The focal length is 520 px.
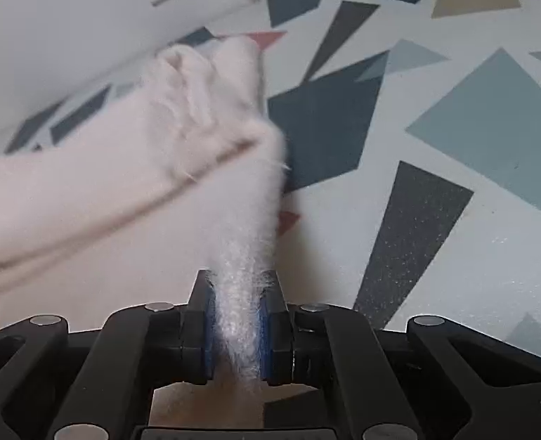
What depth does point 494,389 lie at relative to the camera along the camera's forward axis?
0.07 m

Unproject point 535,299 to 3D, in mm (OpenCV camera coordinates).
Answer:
(121, 39, 220)

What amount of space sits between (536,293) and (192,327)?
184mm

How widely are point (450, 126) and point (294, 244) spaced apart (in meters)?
0.13

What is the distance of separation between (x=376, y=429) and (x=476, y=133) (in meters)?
0.29

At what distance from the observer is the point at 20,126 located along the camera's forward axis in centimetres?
78.9

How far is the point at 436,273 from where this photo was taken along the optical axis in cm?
25.9

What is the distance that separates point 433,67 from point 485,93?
0.201ft

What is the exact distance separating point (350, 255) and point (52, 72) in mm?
641

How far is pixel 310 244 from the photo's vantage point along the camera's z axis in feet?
1.03

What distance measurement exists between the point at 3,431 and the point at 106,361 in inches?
0.89

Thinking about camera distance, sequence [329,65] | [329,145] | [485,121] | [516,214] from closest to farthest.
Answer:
1. [516,214]
2. [485,121]
3. [329,145]
4. [329,65]

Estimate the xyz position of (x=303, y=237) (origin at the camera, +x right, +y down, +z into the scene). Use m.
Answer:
(0.020, 0.011, 0.322)

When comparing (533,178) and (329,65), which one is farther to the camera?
(329,65)

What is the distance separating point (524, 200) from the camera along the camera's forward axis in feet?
0.86

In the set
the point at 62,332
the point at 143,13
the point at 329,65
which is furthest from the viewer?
the point at 143,13

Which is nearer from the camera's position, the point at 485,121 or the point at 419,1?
the point at 485,121

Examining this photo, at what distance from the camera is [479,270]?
0.25 meters

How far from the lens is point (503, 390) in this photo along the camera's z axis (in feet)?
0.23

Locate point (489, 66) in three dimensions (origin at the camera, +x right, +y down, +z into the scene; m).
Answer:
(0.162, -0.108, 0.353)

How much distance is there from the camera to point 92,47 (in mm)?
721

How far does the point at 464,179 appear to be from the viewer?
0.29 m

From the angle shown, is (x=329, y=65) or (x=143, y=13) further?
(x=143, y=13)
